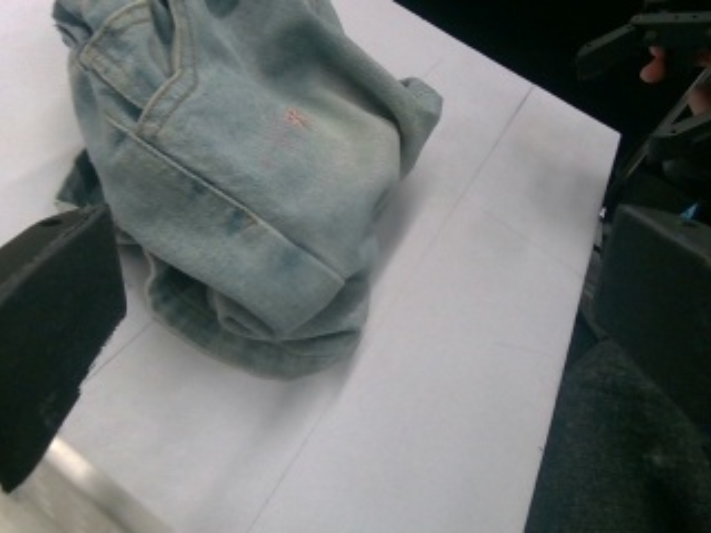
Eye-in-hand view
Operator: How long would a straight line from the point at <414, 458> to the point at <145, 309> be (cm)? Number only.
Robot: 14.5
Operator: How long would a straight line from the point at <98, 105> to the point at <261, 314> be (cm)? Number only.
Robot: 10.7
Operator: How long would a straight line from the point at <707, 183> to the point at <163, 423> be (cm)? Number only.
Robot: 39.9
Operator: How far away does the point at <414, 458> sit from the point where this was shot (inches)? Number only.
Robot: 9.0
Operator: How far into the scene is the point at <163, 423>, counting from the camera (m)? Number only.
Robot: 0.196
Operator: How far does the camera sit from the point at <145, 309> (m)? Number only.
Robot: 0.223
